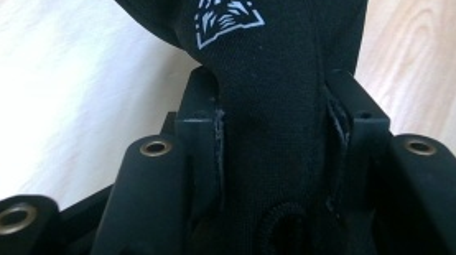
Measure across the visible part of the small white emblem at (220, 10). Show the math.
Physical size ≈ 1.5 cm
Edge pixels: (194, 20), (248, 0)
Apparent size = √((248 - 194)² + (20 - 0)²) = 58 px
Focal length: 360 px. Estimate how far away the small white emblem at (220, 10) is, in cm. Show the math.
Depth = focal length · physical size / apparent size = 360 · 1.5 / 58 = 9.3 cm
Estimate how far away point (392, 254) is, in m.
0.072
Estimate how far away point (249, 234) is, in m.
0.086
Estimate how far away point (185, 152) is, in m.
0.076
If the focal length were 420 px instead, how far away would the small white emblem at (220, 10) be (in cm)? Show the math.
Depth = focal length · physical size / apparent size = 420 · 1.5 / 58 = 10.9 cm
